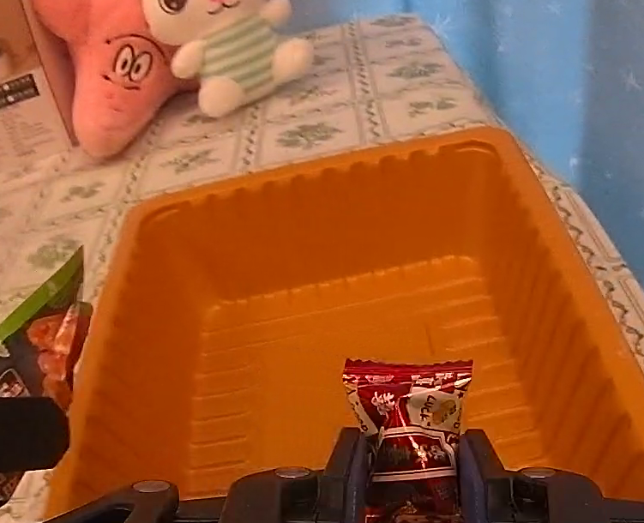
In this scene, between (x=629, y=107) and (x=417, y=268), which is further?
(x=629, y=107)

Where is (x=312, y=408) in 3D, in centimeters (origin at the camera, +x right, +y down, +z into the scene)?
(-0.5, 7.0, 30.2)

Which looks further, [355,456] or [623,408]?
[623,408]

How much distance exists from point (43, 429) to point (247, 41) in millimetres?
479

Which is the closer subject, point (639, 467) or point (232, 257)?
point (639, 467)

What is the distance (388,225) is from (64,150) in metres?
0.41

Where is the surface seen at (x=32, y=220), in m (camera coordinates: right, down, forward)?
(-0.251, -0.037, 0.517)

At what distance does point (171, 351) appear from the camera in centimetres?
32.4

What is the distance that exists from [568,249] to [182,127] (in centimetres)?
42.8

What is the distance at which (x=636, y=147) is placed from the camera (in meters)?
0.80

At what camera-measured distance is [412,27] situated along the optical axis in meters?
0.69

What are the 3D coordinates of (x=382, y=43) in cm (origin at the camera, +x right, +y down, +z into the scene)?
(5.9, -23.2, 65.6)

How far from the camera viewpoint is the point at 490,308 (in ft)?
1.07

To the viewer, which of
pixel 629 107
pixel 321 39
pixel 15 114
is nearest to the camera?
pixel 15 114

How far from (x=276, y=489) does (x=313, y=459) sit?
0.649 ft

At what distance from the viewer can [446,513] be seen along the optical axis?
0.13 metres

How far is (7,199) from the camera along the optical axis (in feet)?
1.87

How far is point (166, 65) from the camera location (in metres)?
0.60

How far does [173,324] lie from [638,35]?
67.5cm

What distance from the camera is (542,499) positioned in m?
0.09

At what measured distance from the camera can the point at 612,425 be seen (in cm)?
19.3

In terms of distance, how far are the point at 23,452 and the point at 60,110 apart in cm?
55.0

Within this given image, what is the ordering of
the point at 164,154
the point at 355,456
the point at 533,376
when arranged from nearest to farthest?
the point at 355,456, the point at 533,376, the point at 164,154
